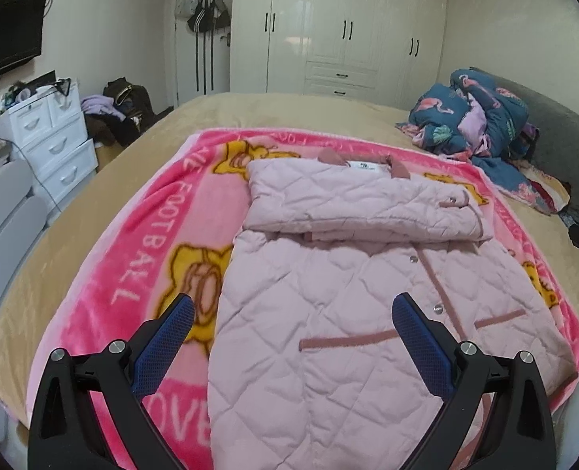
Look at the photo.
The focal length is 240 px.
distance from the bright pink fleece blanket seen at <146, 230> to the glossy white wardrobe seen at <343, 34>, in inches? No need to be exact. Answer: 104 inches.
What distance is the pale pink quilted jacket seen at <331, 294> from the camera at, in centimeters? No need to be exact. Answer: 29 centimeters.
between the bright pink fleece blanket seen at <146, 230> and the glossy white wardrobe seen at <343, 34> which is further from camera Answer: The glossy white wardrobe.
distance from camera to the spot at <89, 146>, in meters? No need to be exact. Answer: 1.03 meters.
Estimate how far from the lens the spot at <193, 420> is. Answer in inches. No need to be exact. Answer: 7 inches.
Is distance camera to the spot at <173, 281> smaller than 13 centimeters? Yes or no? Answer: No.
